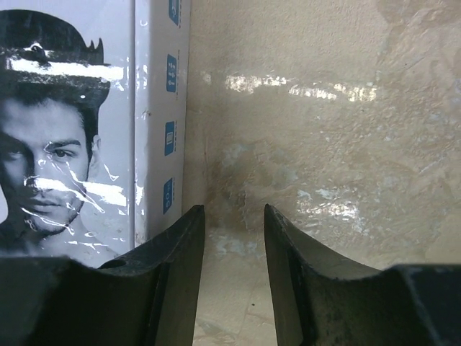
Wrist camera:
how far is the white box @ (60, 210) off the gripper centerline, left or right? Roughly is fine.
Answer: Left 7 centimeters
